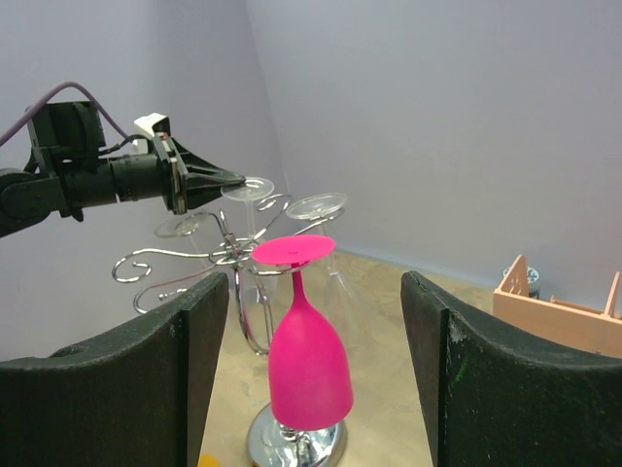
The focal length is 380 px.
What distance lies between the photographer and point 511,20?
568mm

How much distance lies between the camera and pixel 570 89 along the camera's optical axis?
1.834 feet

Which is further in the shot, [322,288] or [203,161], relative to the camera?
[322,288]

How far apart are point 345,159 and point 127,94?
1.576ft

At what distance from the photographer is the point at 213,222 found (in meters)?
0.94

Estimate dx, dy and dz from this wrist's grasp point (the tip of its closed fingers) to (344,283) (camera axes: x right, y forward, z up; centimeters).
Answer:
(6.3, 72.7, -8.7)

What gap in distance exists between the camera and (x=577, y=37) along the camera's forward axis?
0.53m

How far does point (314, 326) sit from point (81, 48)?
26.97 inches

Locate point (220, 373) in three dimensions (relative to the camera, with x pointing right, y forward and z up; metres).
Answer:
(-0.181, 0.706, -0.249)

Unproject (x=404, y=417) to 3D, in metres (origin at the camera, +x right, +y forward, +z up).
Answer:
(0.127, 0.551, -0.260)

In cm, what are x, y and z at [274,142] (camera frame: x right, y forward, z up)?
(-11.6, 103.5, 26.0)

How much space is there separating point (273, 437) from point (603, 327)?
1.429 ft

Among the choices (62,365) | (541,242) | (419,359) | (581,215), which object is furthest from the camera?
(541,242)

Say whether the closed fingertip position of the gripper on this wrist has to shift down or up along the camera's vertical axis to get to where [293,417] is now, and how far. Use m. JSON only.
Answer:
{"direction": "down", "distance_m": 0.149}

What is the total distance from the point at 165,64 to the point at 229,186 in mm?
465

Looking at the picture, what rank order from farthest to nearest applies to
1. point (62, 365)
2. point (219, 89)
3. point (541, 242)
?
point (219, 89)
point (541, 242)
point (62, 365)

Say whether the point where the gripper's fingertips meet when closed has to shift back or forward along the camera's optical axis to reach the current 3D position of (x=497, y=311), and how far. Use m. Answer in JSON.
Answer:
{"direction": "forward", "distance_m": 0.196}

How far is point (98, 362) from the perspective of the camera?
65 mm

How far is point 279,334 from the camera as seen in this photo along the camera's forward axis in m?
0.35

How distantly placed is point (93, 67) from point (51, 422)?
0.82 meters

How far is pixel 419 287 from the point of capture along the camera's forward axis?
0.410 feet

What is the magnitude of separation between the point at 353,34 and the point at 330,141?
0.793ft

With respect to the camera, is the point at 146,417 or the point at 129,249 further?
the point at 129,249

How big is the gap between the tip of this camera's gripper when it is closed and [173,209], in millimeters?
383

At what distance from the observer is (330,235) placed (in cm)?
107.3

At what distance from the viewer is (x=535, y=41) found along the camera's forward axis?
56.0 cm

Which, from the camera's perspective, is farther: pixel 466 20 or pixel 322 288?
pixel 322 288
